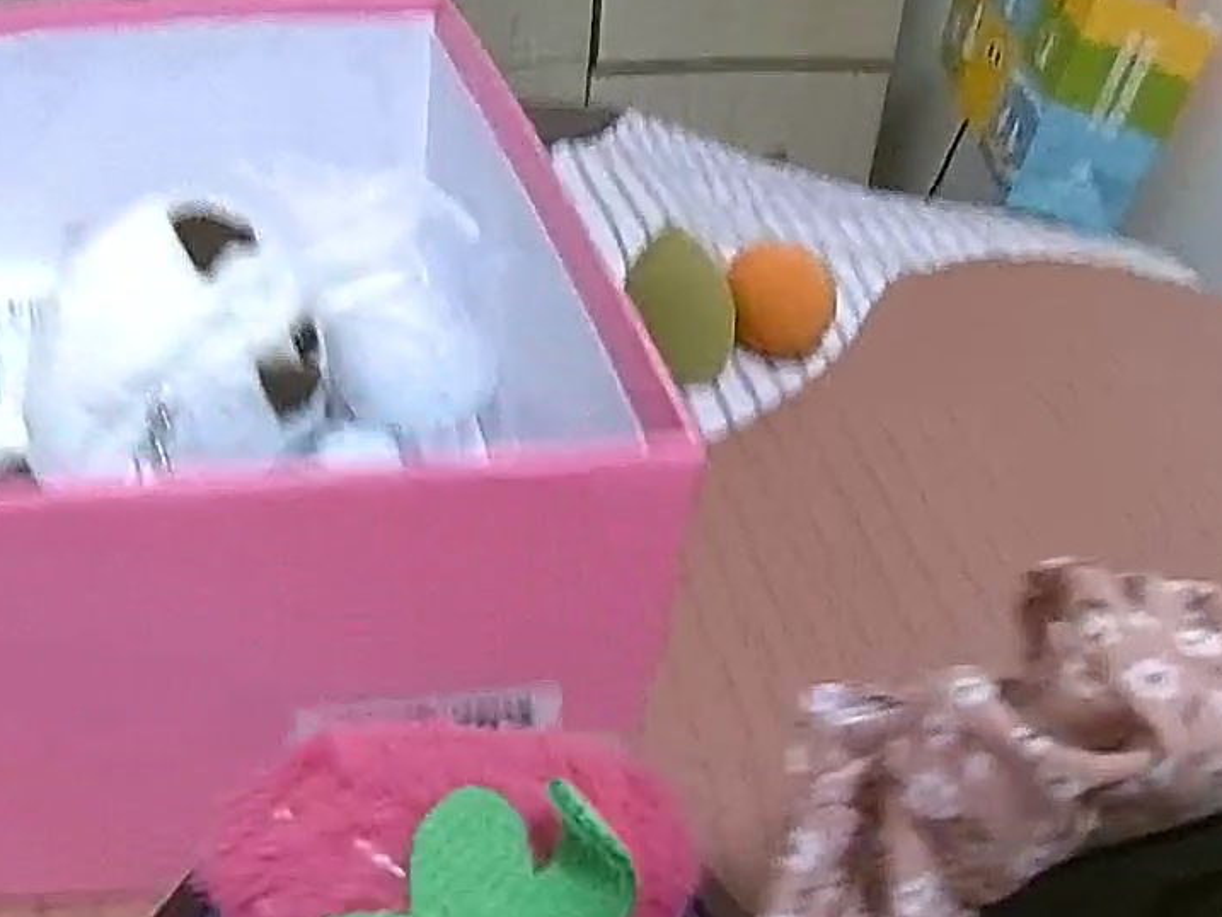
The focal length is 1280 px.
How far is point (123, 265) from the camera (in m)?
0.296
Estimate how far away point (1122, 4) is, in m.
0.725
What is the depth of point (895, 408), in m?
0.424
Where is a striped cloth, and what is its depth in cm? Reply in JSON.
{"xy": [648, 173], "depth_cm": 54.6}
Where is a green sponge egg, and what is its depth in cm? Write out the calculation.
Position in the image: (677, 282)
Opposite edges: (653, 238), (722, 369)
Size in the image = √((722 - 653)² + (369 - 238)²) = 148 px
Real size ≈ 5.0 cm
Distance = focal length · real size / size in the image = 1280 · 5.0 / 148 = 43.2 cm
